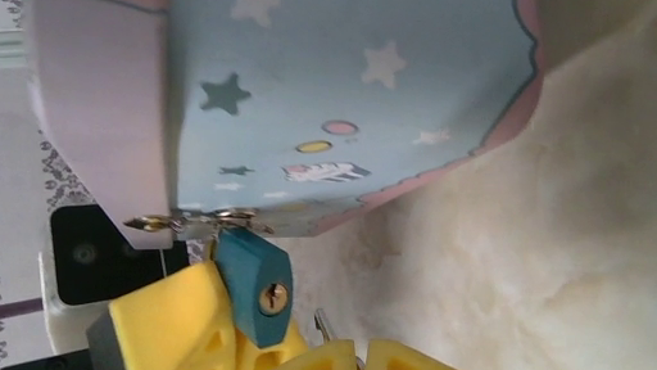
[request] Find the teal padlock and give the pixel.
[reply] (257,287)
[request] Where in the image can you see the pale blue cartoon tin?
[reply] (334,28)
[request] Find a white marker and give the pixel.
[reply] can't see any white marker
